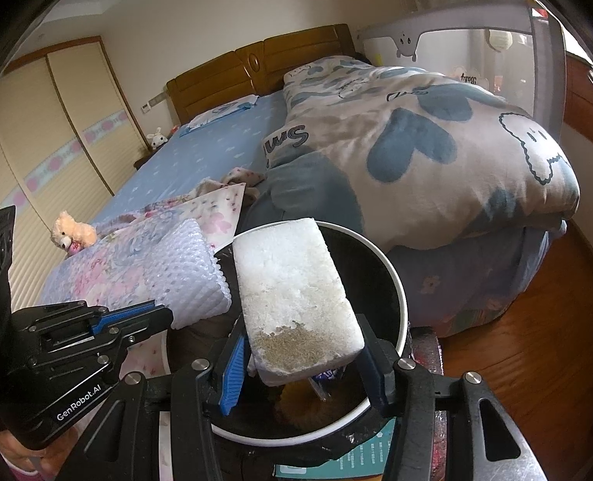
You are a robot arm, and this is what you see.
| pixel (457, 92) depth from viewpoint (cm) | 31.3 |
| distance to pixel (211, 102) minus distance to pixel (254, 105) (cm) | 31.9 |
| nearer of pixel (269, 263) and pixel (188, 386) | pixel (188, 386) |
